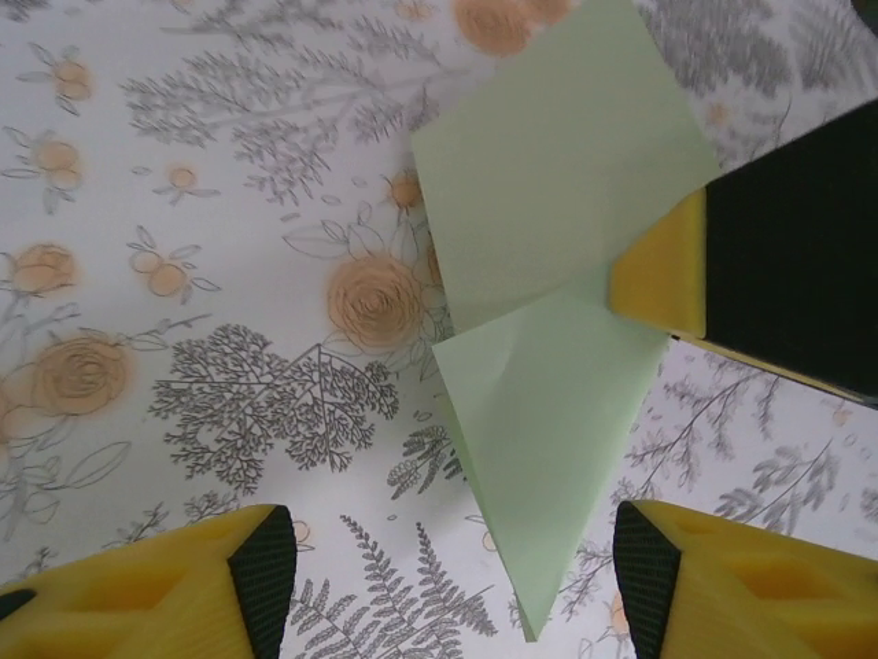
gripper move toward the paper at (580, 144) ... right: 43 millimeters; up: 50 millimeters; forward: 117 millimeters
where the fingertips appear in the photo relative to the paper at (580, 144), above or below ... below
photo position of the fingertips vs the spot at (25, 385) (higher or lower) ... lower
